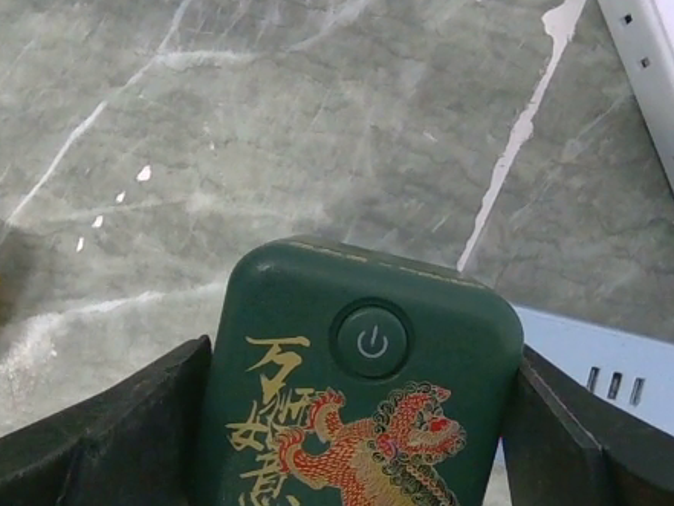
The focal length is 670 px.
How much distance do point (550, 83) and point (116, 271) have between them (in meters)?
0.146

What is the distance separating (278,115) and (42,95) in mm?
73

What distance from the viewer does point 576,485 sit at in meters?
0.085

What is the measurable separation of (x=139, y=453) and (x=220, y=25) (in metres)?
0.141

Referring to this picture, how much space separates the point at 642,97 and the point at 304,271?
128 millimetres

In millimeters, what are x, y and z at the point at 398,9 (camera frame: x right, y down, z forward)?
(19, -73, 201)

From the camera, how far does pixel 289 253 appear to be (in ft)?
0.400

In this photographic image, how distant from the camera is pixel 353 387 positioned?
0.393ft

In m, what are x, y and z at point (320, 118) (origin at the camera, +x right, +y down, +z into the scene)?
(-0.005, -0.041, 0.205)

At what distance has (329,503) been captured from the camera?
12.2cm

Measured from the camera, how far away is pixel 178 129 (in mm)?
208

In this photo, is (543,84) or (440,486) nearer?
(440,486)

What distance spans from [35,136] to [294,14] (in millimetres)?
88

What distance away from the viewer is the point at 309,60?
0.204m

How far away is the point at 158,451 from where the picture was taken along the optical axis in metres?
0.114

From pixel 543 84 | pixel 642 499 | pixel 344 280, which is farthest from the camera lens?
pixel 543 84

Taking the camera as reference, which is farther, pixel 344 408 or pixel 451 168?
pixel 451 168

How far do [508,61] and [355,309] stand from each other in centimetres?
11.6

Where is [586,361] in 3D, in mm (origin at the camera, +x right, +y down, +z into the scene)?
(68, 29, 175)

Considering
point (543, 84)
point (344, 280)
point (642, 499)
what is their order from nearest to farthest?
point (642, 499) < point (344, 280) < point (543, 84)

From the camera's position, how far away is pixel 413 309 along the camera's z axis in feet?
0.389

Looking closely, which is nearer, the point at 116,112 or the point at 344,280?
the point at 344,280

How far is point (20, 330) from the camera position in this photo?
0.703 feet
